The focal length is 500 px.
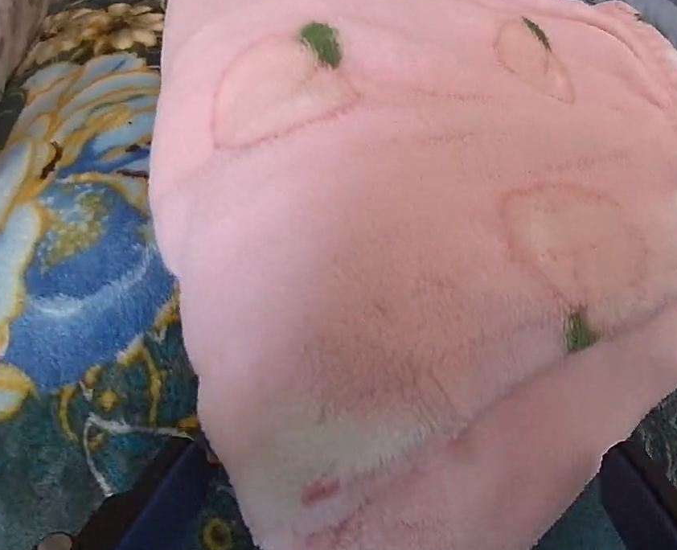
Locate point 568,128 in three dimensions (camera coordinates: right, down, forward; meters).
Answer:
(0.064, -0.042, 0.124)

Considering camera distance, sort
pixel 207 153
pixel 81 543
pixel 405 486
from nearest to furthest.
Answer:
pixel 81 543, pixel 405 486, pixel 207 153

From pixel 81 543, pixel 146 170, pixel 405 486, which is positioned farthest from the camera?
pixel 146 170

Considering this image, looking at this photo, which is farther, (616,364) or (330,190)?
(616,364)

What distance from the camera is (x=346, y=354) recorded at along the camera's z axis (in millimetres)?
83

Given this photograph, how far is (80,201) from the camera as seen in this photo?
6.88 inches

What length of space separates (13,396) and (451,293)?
13.3 cm

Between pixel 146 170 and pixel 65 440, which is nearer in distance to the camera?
pixel 65 440

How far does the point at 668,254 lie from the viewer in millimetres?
114

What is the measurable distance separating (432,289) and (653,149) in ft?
0.34

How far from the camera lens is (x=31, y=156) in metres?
0.19

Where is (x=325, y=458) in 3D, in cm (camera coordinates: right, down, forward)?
(-0.3, 3.0, 7.8)

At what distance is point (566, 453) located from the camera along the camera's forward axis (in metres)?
0.11

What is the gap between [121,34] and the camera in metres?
0.27

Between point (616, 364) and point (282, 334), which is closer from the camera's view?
point (282, 334)

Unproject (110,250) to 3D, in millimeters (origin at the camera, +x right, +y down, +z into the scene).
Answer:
(-81, -9, 162)

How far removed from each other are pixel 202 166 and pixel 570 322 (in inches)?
3.54

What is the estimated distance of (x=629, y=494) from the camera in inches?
3.30

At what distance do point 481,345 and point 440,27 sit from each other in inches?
4.52

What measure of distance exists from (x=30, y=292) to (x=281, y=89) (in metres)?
0.11

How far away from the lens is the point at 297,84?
113mm

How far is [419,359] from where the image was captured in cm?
8.3
